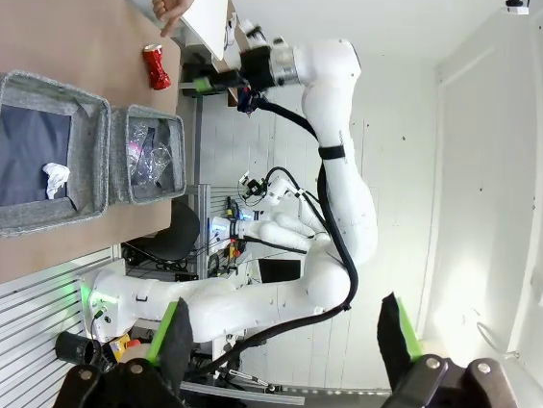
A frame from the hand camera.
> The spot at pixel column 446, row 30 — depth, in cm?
243 cm
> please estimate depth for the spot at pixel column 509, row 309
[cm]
180 cm
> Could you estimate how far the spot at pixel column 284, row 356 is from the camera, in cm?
386 cm
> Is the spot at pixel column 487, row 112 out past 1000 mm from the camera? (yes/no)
yes
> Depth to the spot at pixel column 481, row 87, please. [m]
2.32 m
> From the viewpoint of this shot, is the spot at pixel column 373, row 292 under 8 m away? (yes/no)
yes
